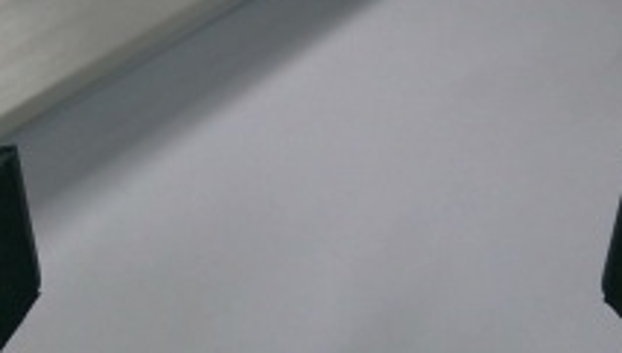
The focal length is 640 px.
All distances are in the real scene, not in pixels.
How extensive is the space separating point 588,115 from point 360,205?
101 millimetres

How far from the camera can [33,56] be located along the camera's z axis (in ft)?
0.85

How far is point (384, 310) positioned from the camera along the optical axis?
0.20 metres

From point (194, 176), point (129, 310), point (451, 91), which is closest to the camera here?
point (129, 310)

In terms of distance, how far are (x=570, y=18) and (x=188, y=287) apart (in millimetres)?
209

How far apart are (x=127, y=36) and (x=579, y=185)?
0.19m

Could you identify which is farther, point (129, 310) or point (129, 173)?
point (129, 173)

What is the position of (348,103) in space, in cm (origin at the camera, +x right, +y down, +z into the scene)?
(1.5, -2.9, 25.8)

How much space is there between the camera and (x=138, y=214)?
0.726 ft

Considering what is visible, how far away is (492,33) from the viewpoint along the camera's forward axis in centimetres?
28.7

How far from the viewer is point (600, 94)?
259 millimetres

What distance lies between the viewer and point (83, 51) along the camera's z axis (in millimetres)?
262

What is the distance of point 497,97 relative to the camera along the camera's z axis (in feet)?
0.85

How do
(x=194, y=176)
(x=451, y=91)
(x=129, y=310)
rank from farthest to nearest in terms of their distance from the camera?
(x=451, y=91) → (x=194, y=176) → (x=129, y=310)

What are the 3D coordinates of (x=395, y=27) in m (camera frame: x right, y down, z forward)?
(0.038, -0.067, 0.290)

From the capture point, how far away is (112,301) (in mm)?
197

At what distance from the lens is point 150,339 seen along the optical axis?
18.9cm

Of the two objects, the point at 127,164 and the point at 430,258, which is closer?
the point at 430,258

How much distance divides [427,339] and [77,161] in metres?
0.14

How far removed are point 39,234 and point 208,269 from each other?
63mm

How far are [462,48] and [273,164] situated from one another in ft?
0.34

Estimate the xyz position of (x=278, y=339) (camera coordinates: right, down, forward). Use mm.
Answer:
(-10, 49, 189)

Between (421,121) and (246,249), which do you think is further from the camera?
(421,121)
